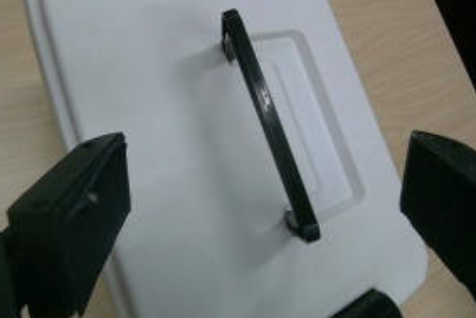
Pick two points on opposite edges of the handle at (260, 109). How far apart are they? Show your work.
Real size ≈ 10.8 cm
Edge pixels: (225, 11), (309, 242)
Apparent size = √((309 − 225)² + (242 − 11)²) = 246 px
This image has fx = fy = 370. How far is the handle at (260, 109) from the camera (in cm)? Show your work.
Depth = focal length × real size / apparent size = 370 × 10.8 / 246 = 16.2 cm
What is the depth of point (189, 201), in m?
0.166
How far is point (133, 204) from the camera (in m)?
0.156
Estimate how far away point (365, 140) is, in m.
0.225
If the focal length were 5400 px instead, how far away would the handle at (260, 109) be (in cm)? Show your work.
Depth = focal length × real size / apparent size = 5400 × 10.8 / 246 = 237.1 cm
